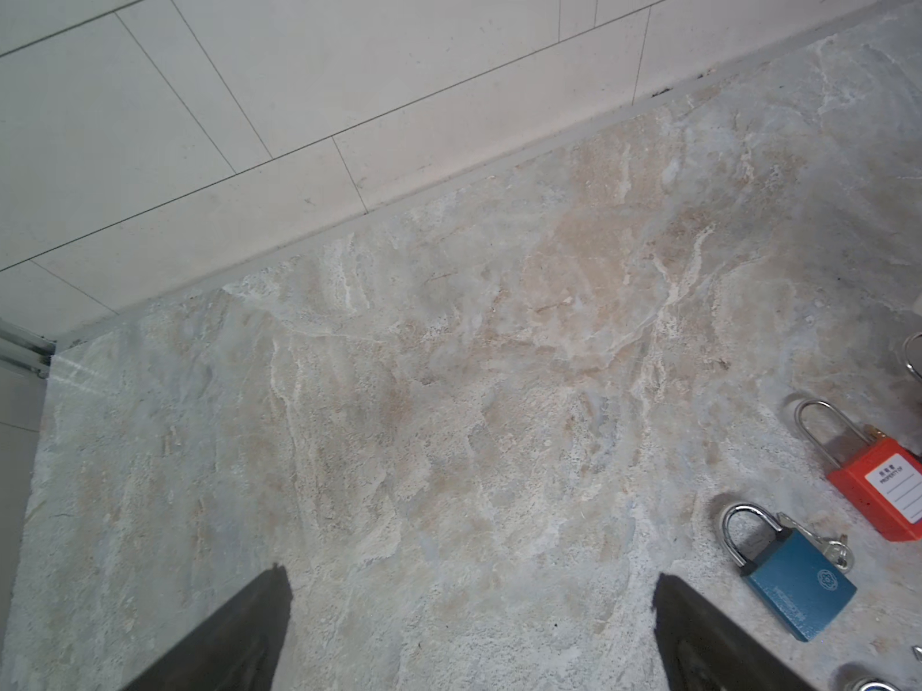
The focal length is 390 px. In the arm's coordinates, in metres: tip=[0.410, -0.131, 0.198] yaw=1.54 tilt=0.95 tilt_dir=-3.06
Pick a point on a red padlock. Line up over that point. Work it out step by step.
Red padlock: pixel (883, 481)
Where the gripper would land: (510, 585)
Gap right in the image ≈ 0.234 m
Gap up in the image ≈ 0.051 m
Image right, in the arm's axes = (cos(yaw), sin(yaw)) = (cos(1.54), sin(1.54)) = (0.031, 1.000)
Image up, in the arm's axes = (-sin(yaw), cos(yaw)) = (-1.000, 0.031)
Move = gap right × image right + gap up × image up = 0.234 × (0.031, 1.000) + 0.051 × (-1.000, 0.031) = (-0.044, 0.236) m
New position = tip + move = (0.410, -0.131) + (-0.044, 0.236) = (0.366, 0.105) m
Length of the move = √((-0.044)² + 0.236²) = 0.240 m
Lined up to begin with (within 0.02 m)? 0.240 ≥ 0.02, so no
